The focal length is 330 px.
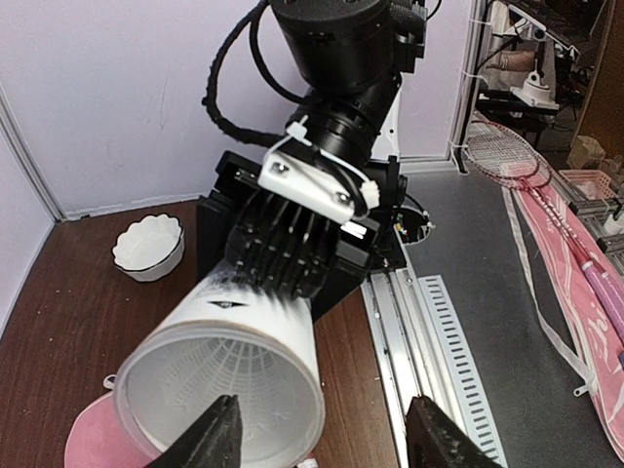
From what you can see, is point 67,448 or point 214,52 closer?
point 67,448

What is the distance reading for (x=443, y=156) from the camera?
71.9 cm

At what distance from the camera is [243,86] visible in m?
0.569

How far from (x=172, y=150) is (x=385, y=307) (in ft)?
1.766

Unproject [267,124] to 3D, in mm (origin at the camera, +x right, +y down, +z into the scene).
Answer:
(-108, -243, 634)

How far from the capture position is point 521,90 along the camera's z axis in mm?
1003

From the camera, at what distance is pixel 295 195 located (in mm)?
114

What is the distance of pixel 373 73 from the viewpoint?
6.12 inches

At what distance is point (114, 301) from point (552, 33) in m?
0.883

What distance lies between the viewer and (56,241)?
599mm

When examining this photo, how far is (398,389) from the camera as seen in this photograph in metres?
0.375

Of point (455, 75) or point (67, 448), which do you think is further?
point (455, 75)

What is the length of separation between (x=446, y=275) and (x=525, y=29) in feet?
1.890

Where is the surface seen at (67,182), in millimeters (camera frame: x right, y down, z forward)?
(-629, -152, 642)

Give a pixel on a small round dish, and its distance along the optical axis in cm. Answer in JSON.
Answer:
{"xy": [147, 252], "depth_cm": 53.3}

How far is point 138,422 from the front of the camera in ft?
0.296

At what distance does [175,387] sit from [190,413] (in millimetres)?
11

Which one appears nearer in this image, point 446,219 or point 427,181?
point 446,219
